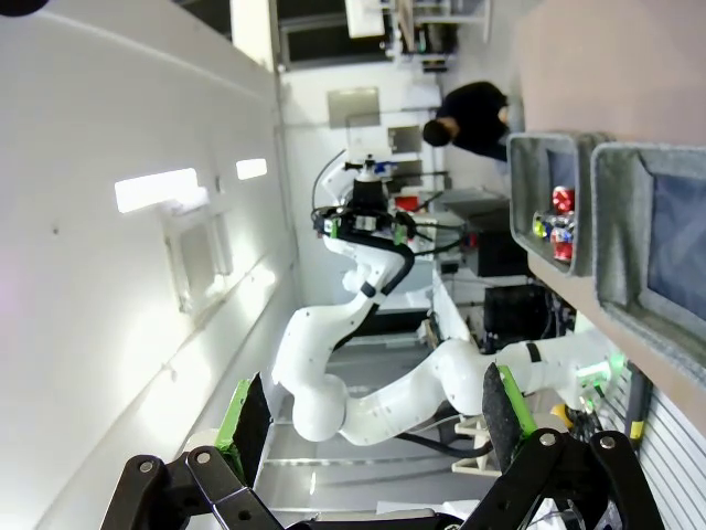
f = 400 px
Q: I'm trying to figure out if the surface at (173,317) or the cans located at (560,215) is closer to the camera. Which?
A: The cans located at (560,215) is the nearer one.
